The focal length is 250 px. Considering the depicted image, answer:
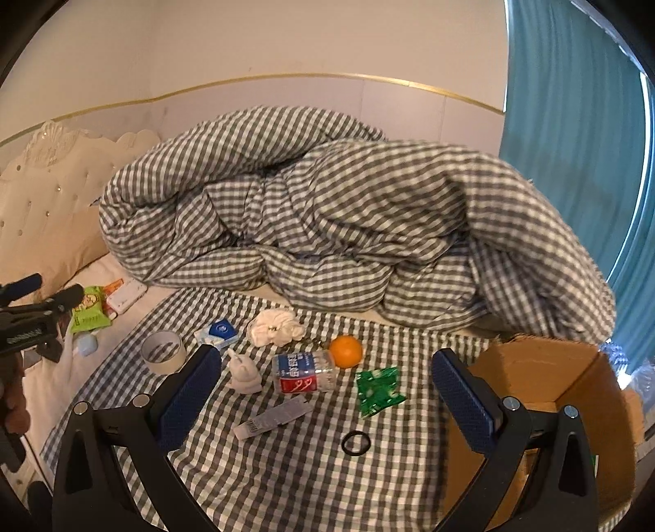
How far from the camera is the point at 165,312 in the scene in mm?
441

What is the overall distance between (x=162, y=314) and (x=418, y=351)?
50.1cm

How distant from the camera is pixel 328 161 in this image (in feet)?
1.294

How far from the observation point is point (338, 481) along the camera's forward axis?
0.771 feet

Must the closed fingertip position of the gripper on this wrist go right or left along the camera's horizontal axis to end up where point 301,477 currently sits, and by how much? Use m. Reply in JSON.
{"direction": "left", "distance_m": 0.034}

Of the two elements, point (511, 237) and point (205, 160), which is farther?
point (205, 160)

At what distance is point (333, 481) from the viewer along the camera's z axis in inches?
9.24

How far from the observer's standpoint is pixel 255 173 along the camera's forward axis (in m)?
0.486

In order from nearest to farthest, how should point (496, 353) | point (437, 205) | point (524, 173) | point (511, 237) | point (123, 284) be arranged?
point (496, 353) < point (511, 237) < point (437, 205) < point (123, 284) < point (524, 173)

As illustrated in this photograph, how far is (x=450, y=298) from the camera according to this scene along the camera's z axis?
0.425 m

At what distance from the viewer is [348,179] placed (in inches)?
14.92

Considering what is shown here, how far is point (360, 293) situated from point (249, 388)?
0.257 m

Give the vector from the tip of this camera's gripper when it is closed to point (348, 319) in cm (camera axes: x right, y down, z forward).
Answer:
(3.9, 4.8, 34.3)

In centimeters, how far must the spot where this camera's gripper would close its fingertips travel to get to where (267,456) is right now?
24.2

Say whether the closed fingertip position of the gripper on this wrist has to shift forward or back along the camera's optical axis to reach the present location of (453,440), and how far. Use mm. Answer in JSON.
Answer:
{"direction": "forward", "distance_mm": 102}

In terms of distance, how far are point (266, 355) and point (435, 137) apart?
117.8 cm

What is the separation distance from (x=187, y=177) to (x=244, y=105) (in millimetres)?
1008

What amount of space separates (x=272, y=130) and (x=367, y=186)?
21.7cm

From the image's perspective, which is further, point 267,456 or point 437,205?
point 437,205

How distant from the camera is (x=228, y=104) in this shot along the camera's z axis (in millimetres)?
1074

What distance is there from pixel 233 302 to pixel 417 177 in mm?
406

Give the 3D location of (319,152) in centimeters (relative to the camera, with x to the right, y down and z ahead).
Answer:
(-1.6, -24.3, 46.1)

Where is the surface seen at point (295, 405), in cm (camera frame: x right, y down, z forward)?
(-4.5, 18.7, 32.5)

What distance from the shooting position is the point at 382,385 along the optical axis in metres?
0.332

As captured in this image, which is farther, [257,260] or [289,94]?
[289,94]

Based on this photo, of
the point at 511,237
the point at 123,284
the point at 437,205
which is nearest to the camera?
the point at 511,237

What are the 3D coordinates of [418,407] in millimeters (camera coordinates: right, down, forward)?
(136, 199, 325)
